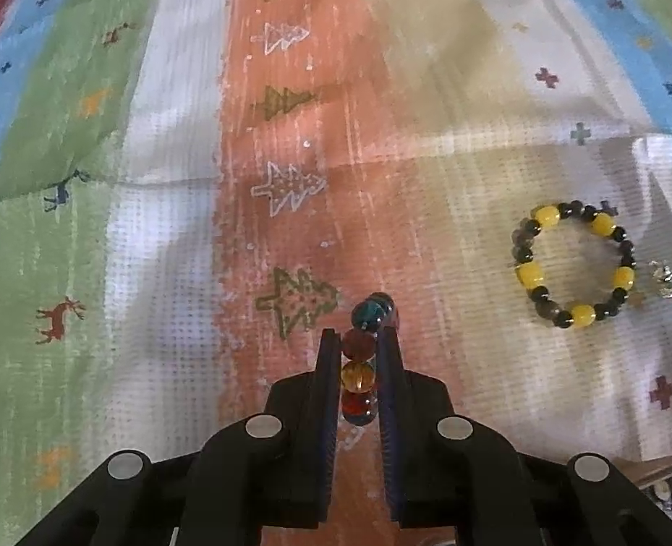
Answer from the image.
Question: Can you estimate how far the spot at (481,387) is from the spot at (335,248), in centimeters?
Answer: Around 10.4 cm, point to point.

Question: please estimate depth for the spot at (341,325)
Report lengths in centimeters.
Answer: The depth is 21.8 cm.

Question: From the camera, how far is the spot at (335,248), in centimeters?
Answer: That's 23.4 cm.

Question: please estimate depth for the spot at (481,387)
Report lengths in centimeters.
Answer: It's 20.5 cm away.

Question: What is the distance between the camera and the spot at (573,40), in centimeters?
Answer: That's 29.3 cm.

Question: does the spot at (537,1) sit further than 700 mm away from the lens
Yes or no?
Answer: No.

